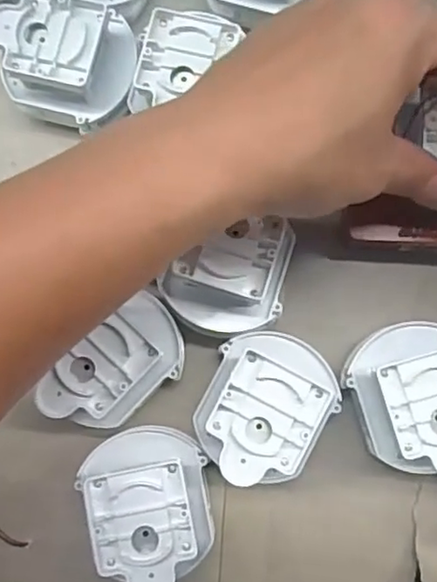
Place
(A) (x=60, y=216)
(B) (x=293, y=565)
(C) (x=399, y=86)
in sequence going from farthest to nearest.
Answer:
(B) (x=293, y=565)
(C) (x=399, y=86)
(A) (x=60, y=216)

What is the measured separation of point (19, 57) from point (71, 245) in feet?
0.517

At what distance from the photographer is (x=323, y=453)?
328 mm

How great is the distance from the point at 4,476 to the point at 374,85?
27.7 centimetres

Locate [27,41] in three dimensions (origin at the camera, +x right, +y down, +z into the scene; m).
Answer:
(-0.094, -0.122, 0.304)

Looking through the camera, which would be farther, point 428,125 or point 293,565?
point 293,565

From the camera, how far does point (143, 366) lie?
28.4 centimetres

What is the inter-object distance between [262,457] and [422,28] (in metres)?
0.182

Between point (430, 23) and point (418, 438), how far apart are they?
6.67 inches

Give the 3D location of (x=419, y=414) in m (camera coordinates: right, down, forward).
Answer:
(0.089, 0.055, 0.277)

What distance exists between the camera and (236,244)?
290 millimetres

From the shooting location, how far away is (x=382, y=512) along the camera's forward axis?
32.1 cm

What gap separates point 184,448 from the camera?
295 mm

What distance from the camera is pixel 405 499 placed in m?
0.319

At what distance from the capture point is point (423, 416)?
277mm

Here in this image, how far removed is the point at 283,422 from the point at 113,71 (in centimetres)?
19.7

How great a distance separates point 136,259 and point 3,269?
4.1cm

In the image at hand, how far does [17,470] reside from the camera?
1.139ft

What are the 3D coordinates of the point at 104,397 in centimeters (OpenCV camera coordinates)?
(-5.2, 4.9, 28.2)

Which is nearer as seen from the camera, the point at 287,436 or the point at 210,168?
the point at 210,168

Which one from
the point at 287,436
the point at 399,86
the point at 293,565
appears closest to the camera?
the point at 399,86

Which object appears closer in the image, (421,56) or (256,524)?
(421,56)

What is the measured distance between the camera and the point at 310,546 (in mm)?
321
